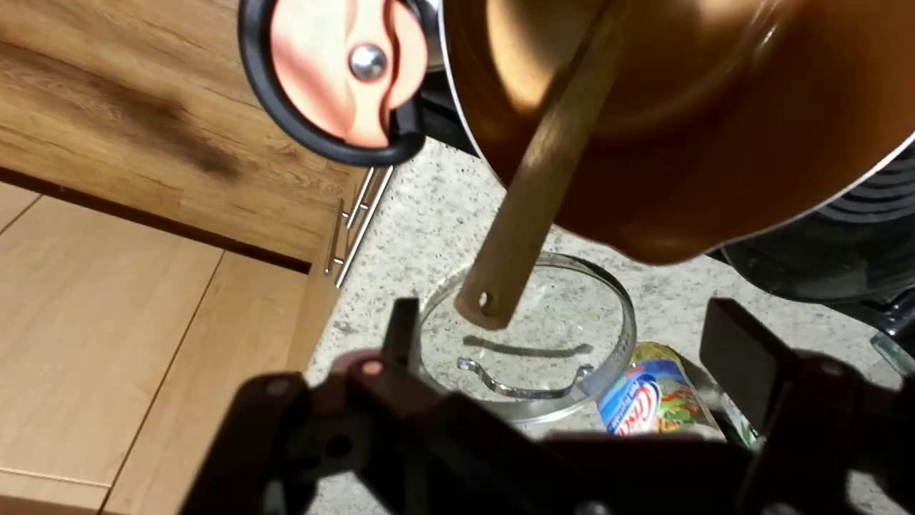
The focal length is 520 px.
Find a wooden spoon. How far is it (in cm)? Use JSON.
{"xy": [546, 161], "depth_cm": 22.6}
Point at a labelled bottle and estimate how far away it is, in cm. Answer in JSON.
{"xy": [644, 403], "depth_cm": 51.7}
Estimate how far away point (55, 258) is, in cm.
111.8
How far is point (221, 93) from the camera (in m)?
1.225
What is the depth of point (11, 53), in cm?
114.8
